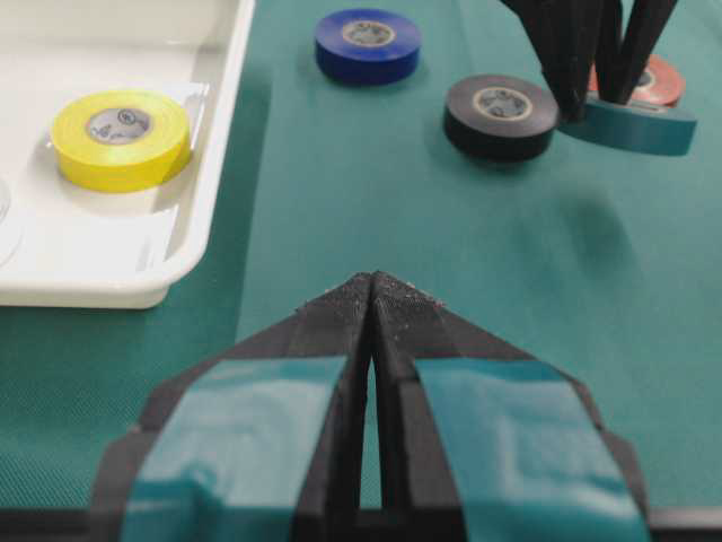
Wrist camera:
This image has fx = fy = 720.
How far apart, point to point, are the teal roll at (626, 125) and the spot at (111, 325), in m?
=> 0.258 metres
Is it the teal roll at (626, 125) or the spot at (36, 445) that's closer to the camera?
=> The spot at (36, 445)
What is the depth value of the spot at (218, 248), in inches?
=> 14.8 inches
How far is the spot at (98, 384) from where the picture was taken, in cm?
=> 31.1 centimetres
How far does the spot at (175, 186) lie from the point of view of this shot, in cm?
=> 40.9 centimetres
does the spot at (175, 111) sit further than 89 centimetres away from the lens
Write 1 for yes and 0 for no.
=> 0
